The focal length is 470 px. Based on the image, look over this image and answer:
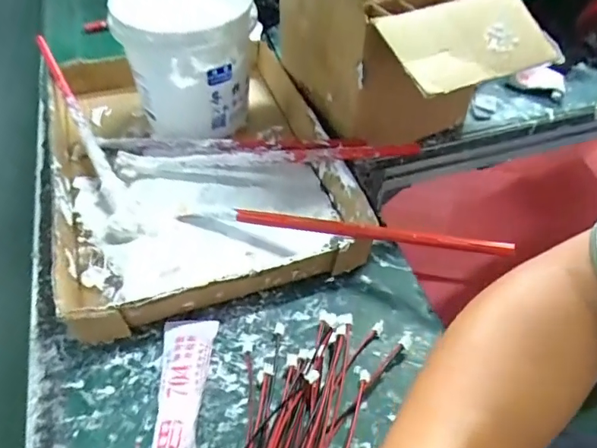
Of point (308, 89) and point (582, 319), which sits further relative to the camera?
point (308, 89)

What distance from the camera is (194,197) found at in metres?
0.419

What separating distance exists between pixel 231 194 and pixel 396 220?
1.713ft

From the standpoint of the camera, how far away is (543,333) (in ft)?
0.815

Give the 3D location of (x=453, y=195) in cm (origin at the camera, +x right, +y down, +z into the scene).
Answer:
(27.8, -5.1, 85.2)

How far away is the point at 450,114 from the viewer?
0.449 metres

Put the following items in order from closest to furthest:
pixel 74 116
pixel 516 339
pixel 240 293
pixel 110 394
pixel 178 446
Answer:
pixel 516 339, pixel 178 446, pixel 110 394, pixel 240 293, pixel 74 116

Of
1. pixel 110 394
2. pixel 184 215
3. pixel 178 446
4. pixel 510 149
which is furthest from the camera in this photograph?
pixel 510 149

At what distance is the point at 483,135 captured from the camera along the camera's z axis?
1.570 ft

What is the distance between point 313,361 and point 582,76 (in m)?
0.443

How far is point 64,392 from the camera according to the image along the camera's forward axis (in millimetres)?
314

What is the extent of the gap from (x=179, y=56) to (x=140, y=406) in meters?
0.274

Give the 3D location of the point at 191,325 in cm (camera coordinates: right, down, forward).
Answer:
(-7.6, 7.2, 33.7)

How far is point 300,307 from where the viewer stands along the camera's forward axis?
1.171 ft

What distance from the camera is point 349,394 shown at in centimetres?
31.3

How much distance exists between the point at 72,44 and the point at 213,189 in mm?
336

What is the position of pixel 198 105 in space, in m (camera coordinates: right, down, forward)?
(-0.093, -0.110, 0.442)

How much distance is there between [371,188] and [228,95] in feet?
0.604

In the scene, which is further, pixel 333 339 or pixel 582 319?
pixel 333 339

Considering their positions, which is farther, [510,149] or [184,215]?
[510,149]

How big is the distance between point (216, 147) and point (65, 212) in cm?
14.1

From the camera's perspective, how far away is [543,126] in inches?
19.41

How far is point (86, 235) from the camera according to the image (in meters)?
0.395
